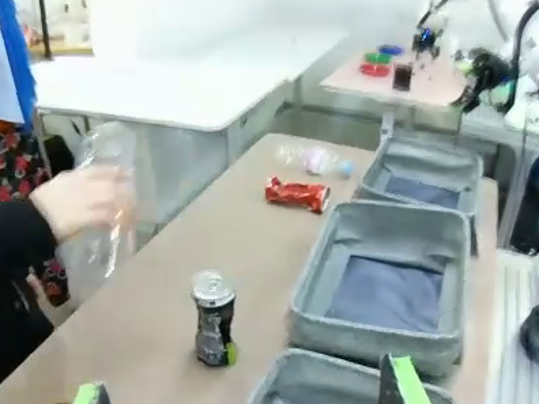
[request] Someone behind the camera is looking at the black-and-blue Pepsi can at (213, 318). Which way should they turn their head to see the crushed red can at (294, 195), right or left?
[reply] right
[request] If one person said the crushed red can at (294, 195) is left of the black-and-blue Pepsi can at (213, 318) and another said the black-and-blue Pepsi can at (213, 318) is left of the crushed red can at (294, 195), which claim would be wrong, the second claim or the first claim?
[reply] the first claim
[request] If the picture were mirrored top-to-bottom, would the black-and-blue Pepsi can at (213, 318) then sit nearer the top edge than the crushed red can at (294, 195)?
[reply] yes
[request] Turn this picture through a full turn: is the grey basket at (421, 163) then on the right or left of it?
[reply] right
